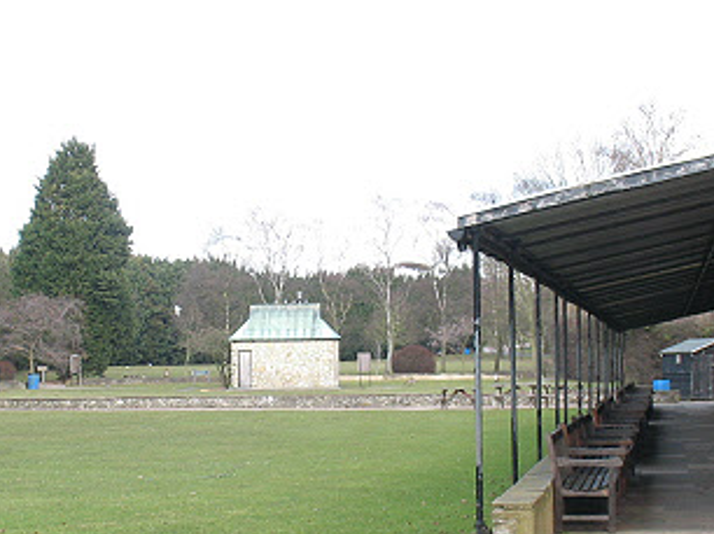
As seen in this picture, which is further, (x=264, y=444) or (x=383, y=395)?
(x=383, y=395)

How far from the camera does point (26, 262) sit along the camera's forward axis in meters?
78.8

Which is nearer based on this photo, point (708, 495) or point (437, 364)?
point (708, 495)

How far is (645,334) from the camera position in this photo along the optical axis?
51.8 metres

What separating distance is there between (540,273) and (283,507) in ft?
12.3

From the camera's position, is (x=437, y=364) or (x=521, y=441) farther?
(x=437, y=364)

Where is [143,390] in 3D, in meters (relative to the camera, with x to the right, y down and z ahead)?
(-9.43, 5.47, 56.38)

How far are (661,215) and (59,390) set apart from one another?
4704 cm

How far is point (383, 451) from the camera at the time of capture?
22.7 metres

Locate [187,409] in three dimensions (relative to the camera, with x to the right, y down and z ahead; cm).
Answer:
(-579, 487, 4370)

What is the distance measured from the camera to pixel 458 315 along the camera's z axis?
7762 cm

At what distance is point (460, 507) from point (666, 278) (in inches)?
291

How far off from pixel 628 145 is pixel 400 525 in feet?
146

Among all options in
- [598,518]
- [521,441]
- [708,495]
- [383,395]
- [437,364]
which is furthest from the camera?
[437,364]

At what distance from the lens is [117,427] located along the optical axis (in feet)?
106

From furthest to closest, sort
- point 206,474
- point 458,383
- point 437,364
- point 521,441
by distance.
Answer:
1. point 437,364
2. point 458,383
3. point 521,441
4. point 206,474

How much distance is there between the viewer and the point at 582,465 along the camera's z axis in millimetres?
12177

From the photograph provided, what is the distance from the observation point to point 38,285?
7787 cm

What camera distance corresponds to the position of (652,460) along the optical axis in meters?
19.6

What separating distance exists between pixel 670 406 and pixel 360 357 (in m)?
25.0

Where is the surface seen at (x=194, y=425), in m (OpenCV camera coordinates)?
(-4.16, 4.08, 32.79)

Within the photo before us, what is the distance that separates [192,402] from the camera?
4499 cm

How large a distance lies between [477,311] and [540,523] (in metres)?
1.75
